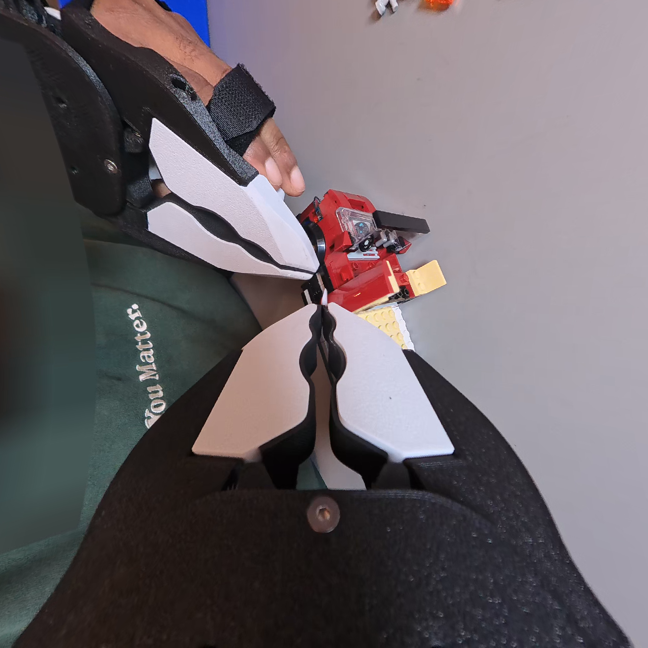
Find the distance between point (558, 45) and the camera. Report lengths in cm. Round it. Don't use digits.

eleven centimetres

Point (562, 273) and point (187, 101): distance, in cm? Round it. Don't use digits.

seventeen centimetres

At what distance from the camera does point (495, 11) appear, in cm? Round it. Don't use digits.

twelve centimetres

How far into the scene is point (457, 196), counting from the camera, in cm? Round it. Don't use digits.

fifteen centimetres

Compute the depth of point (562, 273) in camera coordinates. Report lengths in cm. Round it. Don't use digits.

thirteen centimetres

